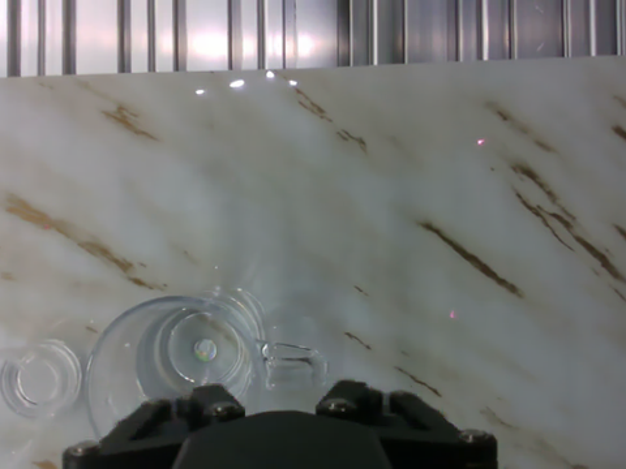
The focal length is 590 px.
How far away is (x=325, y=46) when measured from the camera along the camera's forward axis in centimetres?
43.0

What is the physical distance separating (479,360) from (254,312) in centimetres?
16.4

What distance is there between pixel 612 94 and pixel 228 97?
0.908 ft

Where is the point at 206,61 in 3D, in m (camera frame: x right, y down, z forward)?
(-0.077, -0.125, 0.425)

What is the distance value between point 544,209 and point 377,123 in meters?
0.14

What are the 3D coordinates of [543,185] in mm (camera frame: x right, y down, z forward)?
(165, -35, 432)

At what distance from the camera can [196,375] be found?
0.41m

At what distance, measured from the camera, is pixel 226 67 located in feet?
1.40

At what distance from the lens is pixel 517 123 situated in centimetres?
43.2

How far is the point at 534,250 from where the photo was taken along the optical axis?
0.43 m

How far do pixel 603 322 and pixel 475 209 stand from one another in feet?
0.40

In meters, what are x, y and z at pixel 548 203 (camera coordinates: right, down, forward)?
(0.169, -0.022, 0.432)

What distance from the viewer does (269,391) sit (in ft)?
1.38

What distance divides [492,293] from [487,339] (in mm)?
33

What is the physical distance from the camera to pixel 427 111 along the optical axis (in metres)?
0.43

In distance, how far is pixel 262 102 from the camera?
0.42 meters

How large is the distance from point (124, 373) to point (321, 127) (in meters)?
0.23

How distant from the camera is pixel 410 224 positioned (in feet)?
1.40
